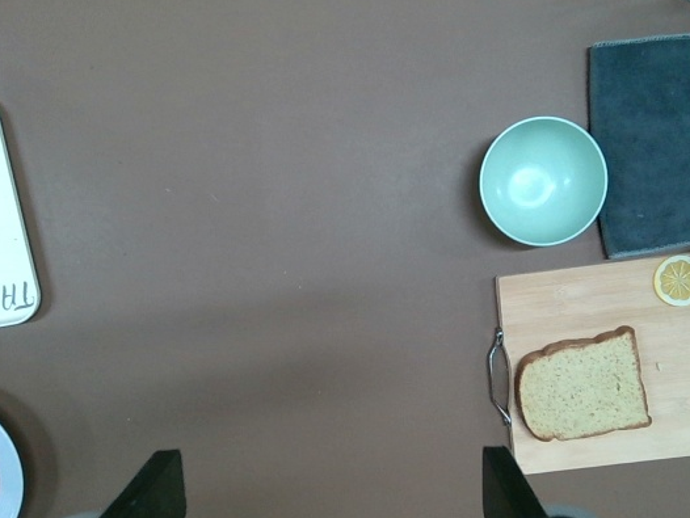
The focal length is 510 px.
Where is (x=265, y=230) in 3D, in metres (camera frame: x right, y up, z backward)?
(-0.090, 0.033, -0.587)

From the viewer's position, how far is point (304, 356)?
23.37 inches

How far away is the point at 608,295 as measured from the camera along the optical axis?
0.563m

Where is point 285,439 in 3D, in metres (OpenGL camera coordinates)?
(-0.071, -0.215, -0.601)

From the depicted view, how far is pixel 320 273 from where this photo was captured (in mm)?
587

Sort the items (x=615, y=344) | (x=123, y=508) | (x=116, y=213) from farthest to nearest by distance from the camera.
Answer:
(x=116, y=213) > (x=615, y=344) > (x=123, y=508)

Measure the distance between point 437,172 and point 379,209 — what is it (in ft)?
0.254

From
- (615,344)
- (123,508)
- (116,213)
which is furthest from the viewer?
(116,213)

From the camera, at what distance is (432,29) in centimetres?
56.4

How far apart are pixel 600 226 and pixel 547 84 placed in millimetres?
171

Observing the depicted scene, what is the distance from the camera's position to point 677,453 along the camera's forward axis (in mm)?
568

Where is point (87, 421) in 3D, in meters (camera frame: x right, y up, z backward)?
(-0.308, -0.195, -0.612)

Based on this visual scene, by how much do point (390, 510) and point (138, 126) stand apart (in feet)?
1.763

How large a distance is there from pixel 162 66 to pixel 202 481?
48.7 cm

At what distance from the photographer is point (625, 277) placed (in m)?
0.560

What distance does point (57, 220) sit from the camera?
59.9cm

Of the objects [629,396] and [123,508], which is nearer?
[123,508]

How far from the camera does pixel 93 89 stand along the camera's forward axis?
0.588m

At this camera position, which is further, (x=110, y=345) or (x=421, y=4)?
(x=110, y=345)

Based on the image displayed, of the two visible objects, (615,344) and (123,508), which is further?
(615,344)

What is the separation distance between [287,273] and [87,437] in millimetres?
315

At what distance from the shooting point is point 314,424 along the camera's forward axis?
23.54 inches

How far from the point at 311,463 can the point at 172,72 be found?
47.9 centimetres
